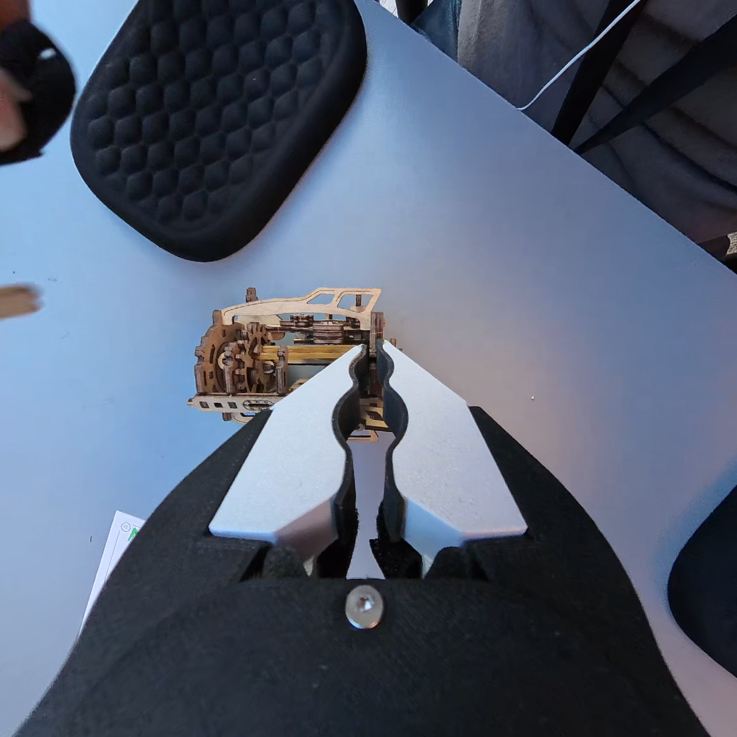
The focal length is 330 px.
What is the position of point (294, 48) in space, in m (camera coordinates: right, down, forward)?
(-0.042, -0.180, 0.191)

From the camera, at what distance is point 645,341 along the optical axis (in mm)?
202

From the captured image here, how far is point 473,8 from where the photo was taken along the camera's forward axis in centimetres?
26.2

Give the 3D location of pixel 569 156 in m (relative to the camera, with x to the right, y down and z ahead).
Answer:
(0.122, -0.129, 0.201)

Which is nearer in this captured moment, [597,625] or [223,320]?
[597,625]

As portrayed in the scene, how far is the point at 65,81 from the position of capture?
13.0 centimetres

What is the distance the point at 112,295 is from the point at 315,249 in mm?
138

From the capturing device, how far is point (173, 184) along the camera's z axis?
0.200m

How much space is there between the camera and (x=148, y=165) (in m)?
0.200

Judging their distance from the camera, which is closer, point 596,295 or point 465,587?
point 465,587

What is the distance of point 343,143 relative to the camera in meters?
0.210

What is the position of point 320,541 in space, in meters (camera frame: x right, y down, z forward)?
(-0.010, 0.038, 0.071)

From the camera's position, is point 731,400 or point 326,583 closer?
point 326,583

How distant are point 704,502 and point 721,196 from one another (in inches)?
7.89

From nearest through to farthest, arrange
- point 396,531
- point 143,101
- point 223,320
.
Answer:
1. point 396,531
2. point 223,320
3. point 143,101

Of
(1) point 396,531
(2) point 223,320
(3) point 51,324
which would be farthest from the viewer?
(3) point 51,324

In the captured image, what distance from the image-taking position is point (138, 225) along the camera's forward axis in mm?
206

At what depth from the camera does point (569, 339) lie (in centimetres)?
20.5

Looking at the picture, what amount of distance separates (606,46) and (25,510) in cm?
44.7

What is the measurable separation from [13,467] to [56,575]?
0.081 metres

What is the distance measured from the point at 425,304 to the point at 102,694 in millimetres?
200

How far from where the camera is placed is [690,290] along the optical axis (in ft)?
0.655

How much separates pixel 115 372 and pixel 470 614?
25.6 cm
